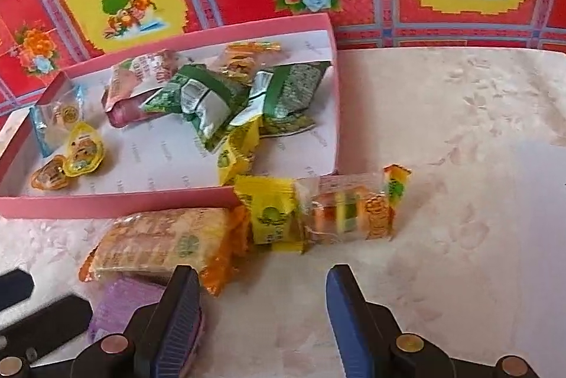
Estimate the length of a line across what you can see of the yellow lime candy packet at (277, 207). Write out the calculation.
Physical size ~ 2.1 cm
Edge pixels: (249, 211), (296, 205)
Apparent size = sqrt((296 - 249)**2 + (211 - 205)**2) = 47 px
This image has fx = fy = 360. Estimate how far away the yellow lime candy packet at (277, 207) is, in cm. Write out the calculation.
Distance = focal length * physical size / apparent size = 360 * 2.1 / 47 = 16.1 cm
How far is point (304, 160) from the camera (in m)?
0.217
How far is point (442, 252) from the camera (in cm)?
16.1
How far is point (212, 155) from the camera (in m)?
0.238
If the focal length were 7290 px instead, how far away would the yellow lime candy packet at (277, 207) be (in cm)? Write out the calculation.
Distance = focal length * physical size / apparent size = 7290 * 2.1 / 47 = 325.7 cm
